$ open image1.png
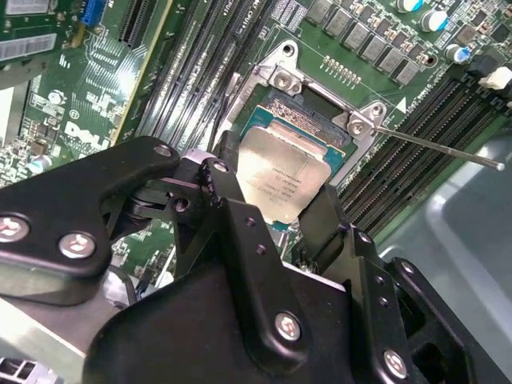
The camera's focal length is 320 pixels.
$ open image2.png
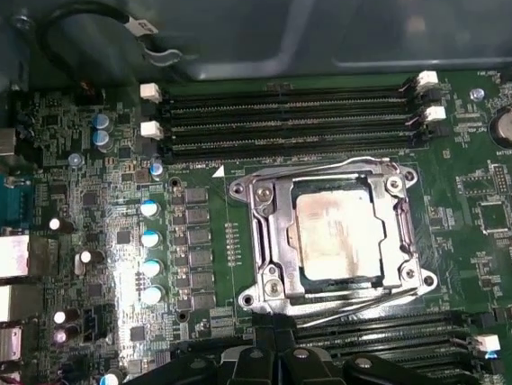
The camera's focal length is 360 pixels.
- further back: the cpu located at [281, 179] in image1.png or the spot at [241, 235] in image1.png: the cpu located at [281, 179] in image1.png
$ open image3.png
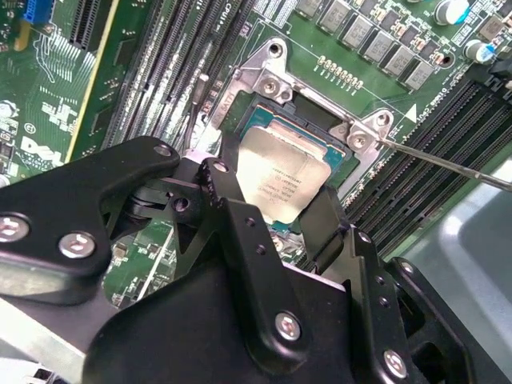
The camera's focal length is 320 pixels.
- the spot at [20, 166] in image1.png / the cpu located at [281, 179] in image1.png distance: 164 millimetres
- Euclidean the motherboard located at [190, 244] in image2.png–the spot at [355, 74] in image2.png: 135 millimetres
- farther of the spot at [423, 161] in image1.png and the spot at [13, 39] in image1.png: the spot at [423, 161] in image1.png
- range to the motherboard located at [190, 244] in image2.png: 174 millimetres
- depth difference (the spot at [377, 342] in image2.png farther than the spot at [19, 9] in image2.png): 41 millimetres
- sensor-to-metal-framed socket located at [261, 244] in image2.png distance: 181 millimetres
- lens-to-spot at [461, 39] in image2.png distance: 189 millimetres
